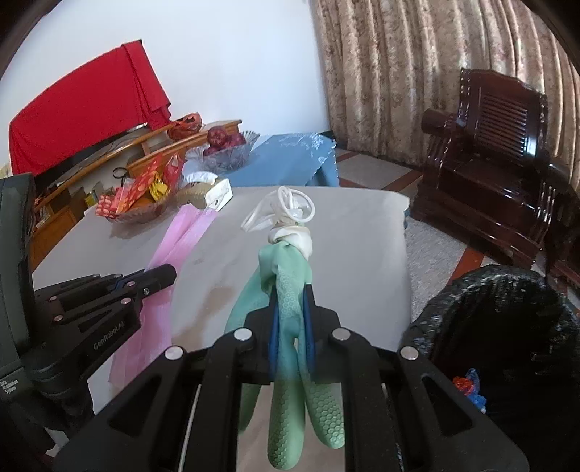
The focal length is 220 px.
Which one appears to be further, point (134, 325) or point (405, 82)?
point (405, 82)

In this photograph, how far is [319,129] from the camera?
235.2cm

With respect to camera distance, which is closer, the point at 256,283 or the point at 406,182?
the point at 256,283

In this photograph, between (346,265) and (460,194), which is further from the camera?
(460,194)

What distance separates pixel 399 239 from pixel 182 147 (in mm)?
1342

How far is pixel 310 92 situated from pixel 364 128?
2.379 feet

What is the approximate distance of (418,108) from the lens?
1.384 m

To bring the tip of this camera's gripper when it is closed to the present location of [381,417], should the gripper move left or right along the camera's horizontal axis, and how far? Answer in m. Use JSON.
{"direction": "right", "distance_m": 0.022}

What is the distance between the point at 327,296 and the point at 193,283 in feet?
0.664

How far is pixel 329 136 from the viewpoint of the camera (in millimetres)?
2380

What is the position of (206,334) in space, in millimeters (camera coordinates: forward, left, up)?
(241, 105, -119)

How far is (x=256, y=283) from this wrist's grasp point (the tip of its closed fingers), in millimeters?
25

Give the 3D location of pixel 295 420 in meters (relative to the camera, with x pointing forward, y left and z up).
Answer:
(0.063, -0.002, -0.069)

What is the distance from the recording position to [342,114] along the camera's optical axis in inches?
82.32

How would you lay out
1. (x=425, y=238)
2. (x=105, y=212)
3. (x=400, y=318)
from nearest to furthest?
(x=400, y=318)
(x=105, y=212)
(x=425, y=238)

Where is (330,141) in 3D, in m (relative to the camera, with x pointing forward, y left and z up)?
(0.940, -0.178, 0.438)

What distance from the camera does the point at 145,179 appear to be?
449 mm

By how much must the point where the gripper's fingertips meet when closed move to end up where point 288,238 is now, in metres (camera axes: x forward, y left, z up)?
(0.005, 0.003, 0.036)

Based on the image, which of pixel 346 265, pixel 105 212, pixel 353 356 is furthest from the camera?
pixel 105 212

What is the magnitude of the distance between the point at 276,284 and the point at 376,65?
2.158 m

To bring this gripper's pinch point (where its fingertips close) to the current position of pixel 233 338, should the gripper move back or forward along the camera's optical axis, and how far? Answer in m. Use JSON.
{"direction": "back", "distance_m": 0.056}

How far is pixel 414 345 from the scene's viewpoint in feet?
0.544

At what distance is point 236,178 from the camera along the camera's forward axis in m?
0.619

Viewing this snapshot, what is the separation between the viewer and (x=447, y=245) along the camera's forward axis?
0.933 m

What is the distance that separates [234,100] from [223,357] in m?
2.045

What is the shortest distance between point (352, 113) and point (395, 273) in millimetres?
2146

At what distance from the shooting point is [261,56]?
1.532 metres
